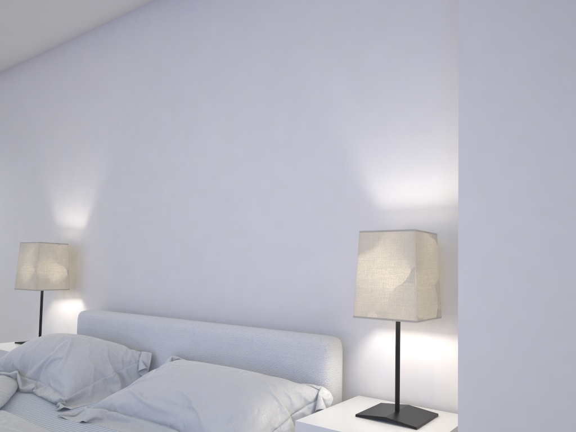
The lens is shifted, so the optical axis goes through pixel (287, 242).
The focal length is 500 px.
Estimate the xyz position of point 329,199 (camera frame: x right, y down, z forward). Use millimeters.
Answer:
(163, -171, 1965)

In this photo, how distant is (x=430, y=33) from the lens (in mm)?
1755

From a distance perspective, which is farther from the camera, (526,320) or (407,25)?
(407,25)

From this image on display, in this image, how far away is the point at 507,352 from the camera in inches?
49.9

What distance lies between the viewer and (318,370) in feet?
5.75

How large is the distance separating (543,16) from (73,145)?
2.71 meters

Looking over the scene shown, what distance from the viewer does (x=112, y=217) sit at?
9.24 ft

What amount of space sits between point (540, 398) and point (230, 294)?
136 cm

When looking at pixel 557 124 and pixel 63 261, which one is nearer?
pixel 557 124

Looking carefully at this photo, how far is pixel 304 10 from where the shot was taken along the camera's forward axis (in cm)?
209

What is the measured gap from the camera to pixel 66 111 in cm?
317

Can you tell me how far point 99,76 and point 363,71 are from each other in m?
1.80

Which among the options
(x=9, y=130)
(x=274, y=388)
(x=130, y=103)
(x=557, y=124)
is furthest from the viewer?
(x=9, y=130)

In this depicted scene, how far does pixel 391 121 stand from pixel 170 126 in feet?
4.06

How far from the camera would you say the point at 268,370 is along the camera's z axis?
1882 millimetres

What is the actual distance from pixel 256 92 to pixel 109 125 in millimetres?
1104

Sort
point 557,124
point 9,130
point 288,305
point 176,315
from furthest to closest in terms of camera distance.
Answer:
point 9,130 > point 176,315 > point 288,305 > point 557,124

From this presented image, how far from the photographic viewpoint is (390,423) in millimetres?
1497

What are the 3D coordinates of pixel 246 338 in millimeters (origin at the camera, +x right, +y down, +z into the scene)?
(-165, 378, 1959)

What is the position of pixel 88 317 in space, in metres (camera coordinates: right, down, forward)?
(-1.04, 0.39, 2.61)

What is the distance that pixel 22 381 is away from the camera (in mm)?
2229

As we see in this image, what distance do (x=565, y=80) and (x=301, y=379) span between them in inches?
48.5

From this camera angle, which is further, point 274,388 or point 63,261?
point 63,261
